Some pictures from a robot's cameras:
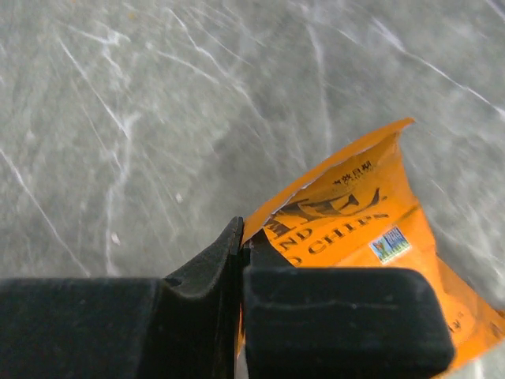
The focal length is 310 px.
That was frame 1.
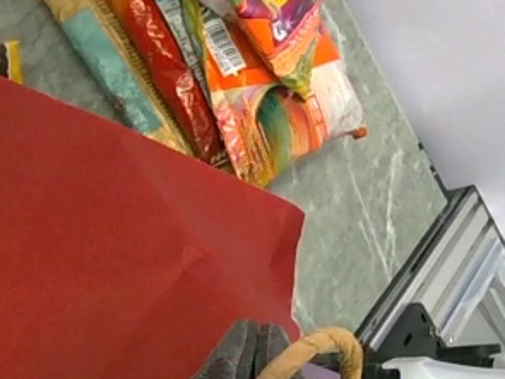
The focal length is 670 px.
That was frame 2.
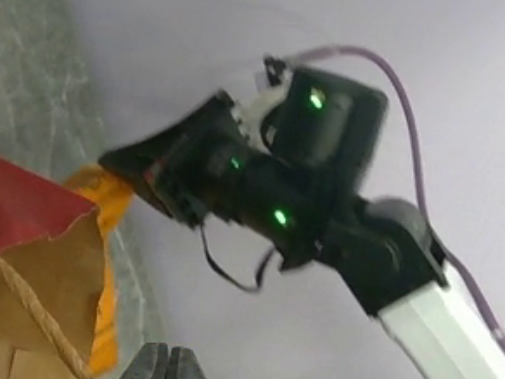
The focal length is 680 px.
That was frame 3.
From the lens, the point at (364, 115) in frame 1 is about 236mm away.
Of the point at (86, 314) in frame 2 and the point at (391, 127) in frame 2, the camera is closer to the point at (86, 314) in frame 2.
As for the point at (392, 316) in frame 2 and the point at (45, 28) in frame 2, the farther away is the point at (392, 316) in frame 2.
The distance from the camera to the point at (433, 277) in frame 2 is 678mm.
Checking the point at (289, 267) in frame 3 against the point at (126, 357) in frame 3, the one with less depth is the point at (289, 267) in frame 3.
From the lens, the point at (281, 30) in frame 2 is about 449mm away.
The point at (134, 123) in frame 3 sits 864mm from the camera.
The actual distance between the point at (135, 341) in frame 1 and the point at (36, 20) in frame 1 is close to 327mm.
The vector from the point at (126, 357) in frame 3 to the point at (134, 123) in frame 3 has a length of 295mm.
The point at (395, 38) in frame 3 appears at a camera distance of 750mm.
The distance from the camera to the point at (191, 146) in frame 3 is 535mm.
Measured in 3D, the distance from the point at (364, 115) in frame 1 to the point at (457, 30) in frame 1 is 84mm.
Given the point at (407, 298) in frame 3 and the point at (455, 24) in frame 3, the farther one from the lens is the point at (455, 24) in frame 3.
